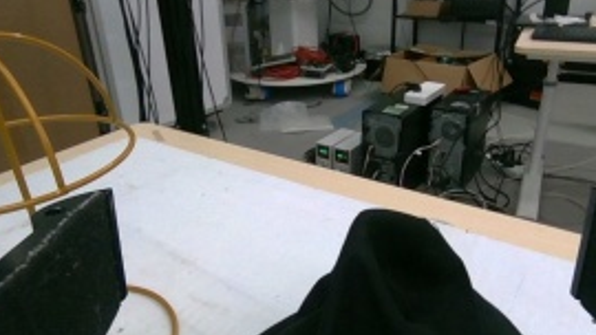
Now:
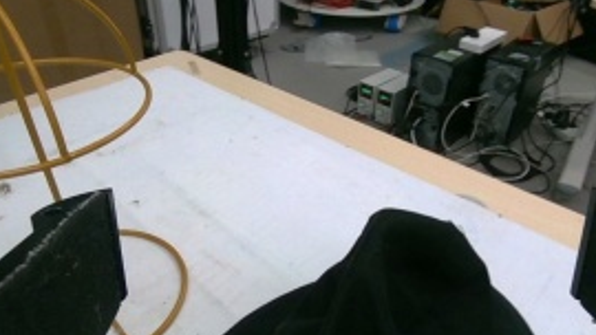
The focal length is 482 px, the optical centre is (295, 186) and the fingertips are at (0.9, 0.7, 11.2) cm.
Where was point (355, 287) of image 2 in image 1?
[351, 269]
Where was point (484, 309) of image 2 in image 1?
[468, 304]
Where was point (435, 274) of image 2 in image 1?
[419, 269]
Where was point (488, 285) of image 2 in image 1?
[469, 283]
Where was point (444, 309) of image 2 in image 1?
[432, 301]
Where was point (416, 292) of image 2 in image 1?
[403, 287]
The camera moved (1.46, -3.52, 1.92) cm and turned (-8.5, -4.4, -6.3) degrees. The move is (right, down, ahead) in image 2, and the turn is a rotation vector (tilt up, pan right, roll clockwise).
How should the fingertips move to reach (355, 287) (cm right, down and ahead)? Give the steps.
Same point in image 1: (351, 269)
Lens distortion: small
With the camera's turn undone = (351, 269) rotated by (8.5, 4.4, 6.3) degrees = (382, 205)
Disparity in y = 205 - 287 = -82 px
Pixels from centre = 205 - 186 = 19 px
Depth = (focal length × move down - pixels from centre × move ahead) / disparity = (482 × (-3.52) - 19 × 1.92) / (-82) = (-1696.64 - 36.48) / (-82) = -1733.12 / (-82) = 21.1 cm
Right of the camera = (x - centre x) × depth / focal length = (355 - 295) × 21.1 / 482 = 2.6 cm
Down from the camera = (y - centre y) × depth / focal length = (287 - 186) × 21.1 / 482 = 4.4 cm
From the fingertips = (right, down, depth) - fingertips = (2.6, 4.4, 21.1) - (0.9, 0.7, 11.2) = (1.7, 3.7, 9.9) cm
Between the fingers? no
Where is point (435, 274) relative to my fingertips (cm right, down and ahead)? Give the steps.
Same point in image 1: (419, 269)
Lens distortion: small
With the camera's turn undone = (419, 269) rotated by (8.5, 4.4, 6.3) degrees = (451, 213)
Disparity in y = 213 - 274 = -61 px
Pixels from centre = 213 - 186 = 27 px
Depth = (focal length × move down - pixels from centre × move ahead) / disparity = (482 × (-3.52) - 27 × 1.92) / (-61) = (-1696.64 - 51.84) / (-61) = -1748.48 / (-61) = 28.7 cm
Right of the camera = (x - centre x) × depth / focal length = (435 - 295) × 28.7 / 482 = 8.3 cm
Down from the camera = (y - centre y) × depth / focal length = (274 - 186) × 28.7 / 482 = 5.2 cm
From the fingertips = (right, down, depth) - fingertips = (8.3, 5.2, 28.7) - (0.9, 0.7, 11.2) = (7.4, 4.5, 17.5) cm
Between the fingers? no
